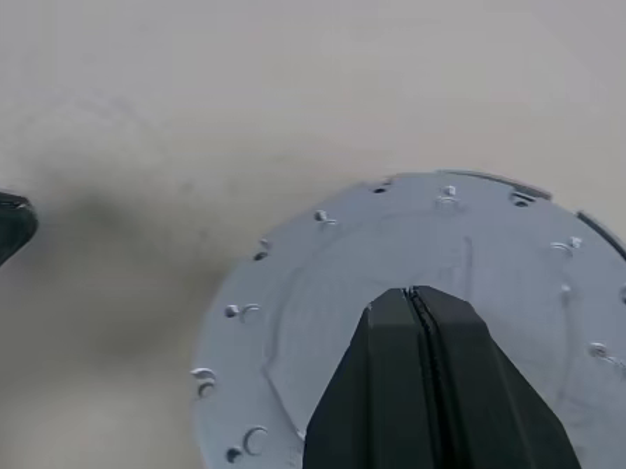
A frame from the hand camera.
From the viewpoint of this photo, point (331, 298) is 0.115 meters away.
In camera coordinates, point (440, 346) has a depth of 0.071 meters.
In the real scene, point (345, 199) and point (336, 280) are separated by 0.025 meters, point to point.
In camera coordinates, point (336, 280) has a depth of 0.118 meters.
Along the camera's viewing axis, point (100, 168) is 0.216 meters out.
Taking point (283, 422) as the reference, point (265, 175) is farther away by 0.091 meters.
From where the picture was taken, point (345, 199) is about 0.135 meters away.
